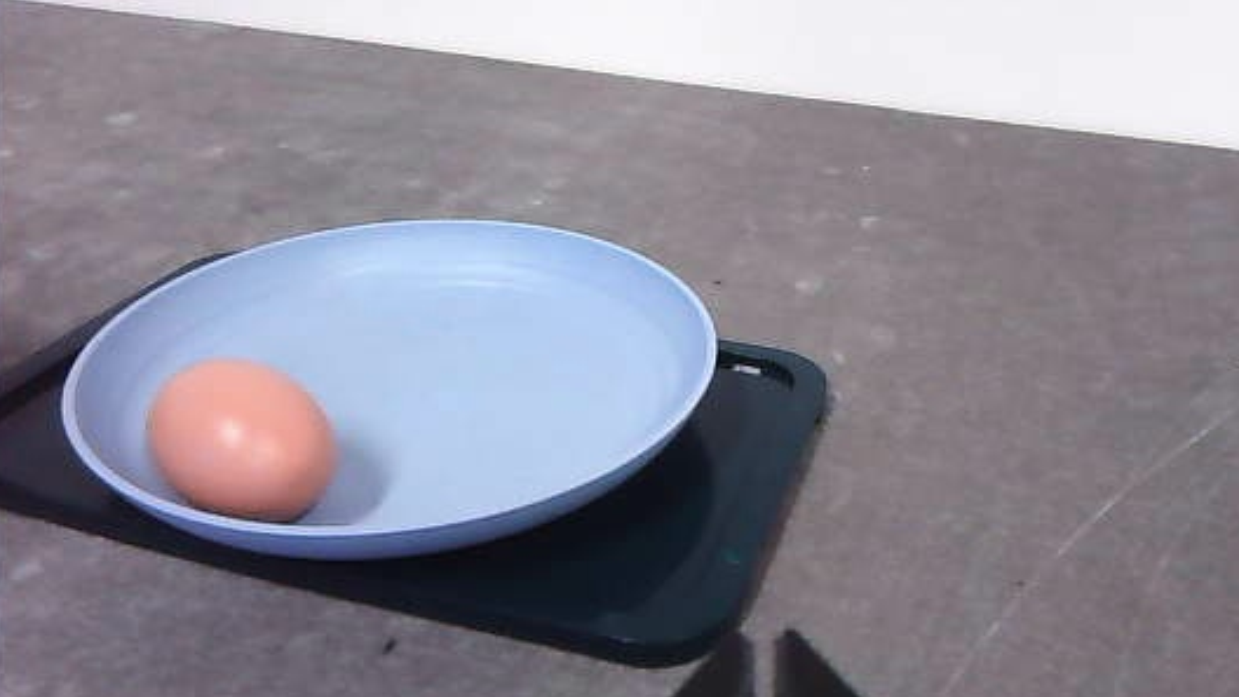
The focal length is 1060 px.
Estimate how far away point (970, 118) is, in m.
0.70
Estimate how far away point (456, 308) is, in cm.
41.0
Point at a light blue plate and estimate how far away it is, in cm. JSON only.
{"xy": [496, 369], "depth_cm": 38.1}
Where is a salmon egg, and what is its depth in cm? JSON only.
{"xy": [240, 440], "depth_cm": 28.8}
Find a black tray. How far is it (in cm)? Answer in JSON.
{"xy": [641, 576], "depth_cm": 30.1}
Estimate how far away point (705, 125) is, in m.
0.66
